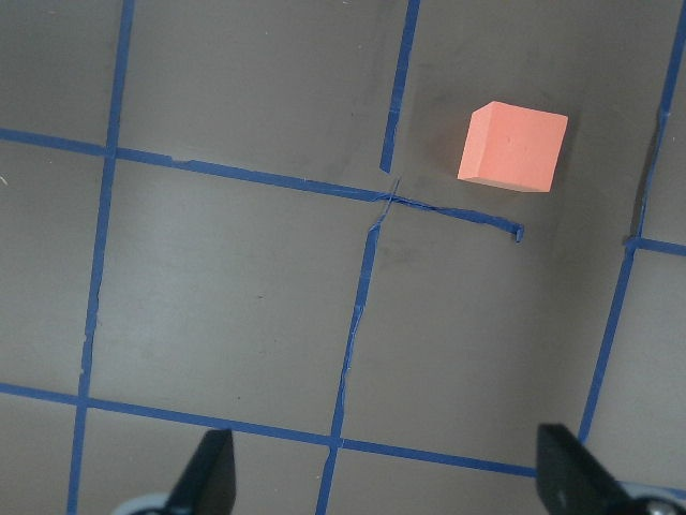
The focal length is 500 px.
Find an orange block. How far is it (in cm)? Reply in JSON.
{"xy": [512, 144], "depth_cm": 38.7}
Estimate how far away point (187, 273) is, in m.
0.460
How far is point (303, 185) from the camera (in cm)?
44.9
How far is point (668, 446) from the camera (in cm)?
48.6
